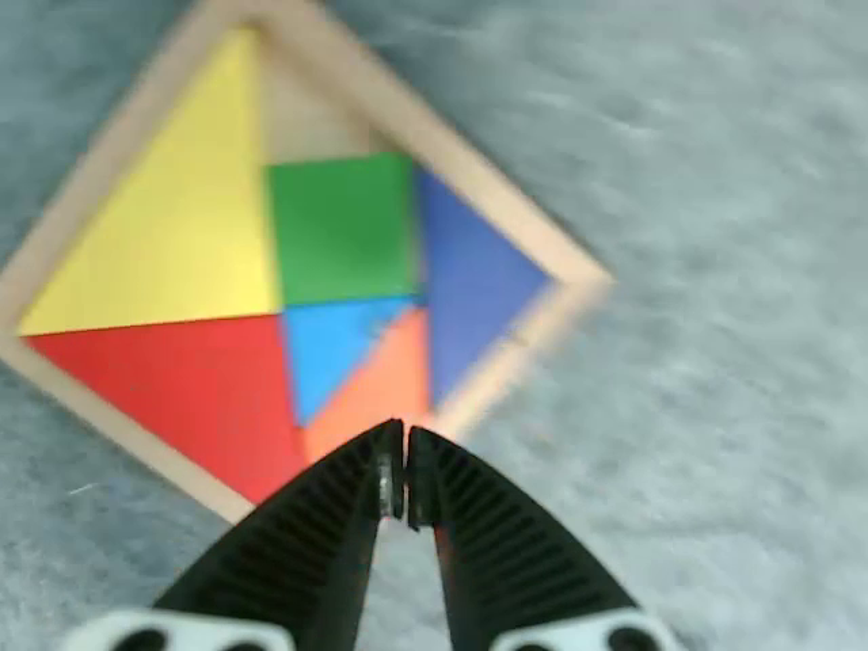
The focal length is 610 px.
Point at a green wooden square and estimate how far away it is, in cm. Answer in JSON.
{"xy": [345, 213], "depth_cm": 15.7}
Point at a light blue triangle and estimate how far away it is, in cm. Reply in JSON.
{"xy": [330, 335], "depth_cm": 16.5}
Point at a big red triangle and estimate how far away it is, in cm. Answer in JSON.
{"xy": [200, 383], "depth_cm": 16.3}
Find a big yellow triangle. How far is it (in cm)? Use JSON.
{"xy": [176, 247], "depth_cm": 15.5}
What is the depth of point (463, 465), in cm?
11.4
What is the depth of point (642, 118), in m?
0.16
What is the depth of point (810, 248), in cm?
16.8
